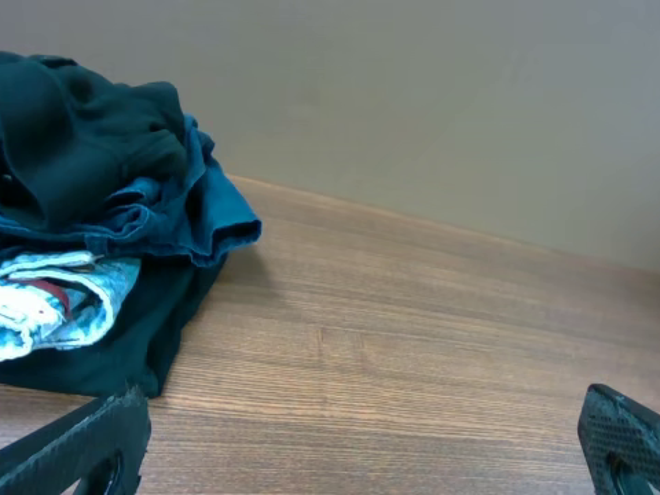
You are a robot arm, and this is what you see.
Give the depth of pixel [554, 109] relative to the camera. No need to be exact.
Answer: 0.58m
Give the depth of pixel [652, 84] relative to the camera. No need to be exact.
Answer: 0.56m
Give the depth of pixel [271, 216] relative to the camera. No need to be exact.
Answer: 0.54m
